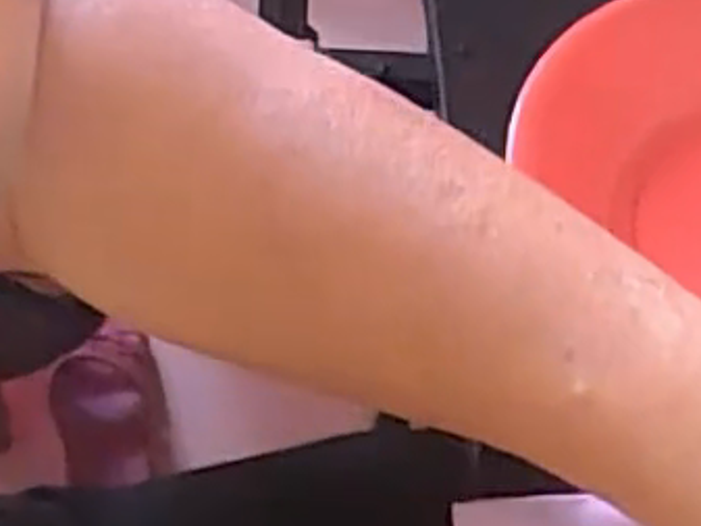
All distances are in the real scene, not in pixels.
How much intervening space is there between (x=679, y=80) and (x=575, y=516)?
0.555 ft

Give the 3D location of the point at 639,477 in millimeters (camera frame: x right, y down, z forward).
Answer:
(61, 45, 268)

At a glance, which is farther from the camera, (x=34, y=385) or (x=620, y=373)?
(x=34, y=385)

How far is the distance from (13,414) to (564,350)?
36.44 inches

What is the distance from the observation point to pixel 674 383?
0.872 feet

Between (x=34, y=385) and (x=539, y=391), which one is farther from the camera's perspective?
(x=34, y=385)

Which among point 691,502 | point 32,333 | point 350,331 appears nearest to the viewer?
point 691,502

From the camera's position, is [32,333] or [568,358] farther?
[32,333]

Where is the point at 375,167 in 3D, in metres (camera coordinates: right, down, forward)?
(0.006, -0.021, 0.290)

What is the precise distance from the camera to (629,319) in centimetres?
27.3

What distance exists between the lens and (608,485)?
27.6cm

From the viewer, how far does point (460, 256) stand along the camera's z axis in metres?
0.280

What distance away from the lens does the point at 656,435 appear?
0.866ft

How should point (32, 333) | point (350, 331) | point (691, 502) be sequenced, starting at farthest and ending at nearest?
point (32, 333), point (350, 331), point (691, 502)

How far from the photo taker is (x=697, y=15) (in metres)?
0.439

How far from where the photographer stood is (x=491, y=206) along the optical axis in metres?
0.286

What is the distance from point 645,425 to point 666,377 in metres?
0.011

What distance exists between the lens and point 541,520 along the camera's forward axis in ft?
1.109

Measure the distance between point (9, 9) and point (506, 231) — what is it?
0.390 feet

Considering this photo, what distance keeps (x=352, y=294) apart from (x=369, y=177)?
0.086 ft

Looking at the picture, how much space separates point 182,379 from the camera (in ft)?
3.925

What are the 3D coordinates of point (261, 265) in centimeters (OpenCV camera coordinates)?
(-2.0, 0.1, 29.8)

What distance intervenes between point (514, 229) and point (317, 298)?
0.048 meters
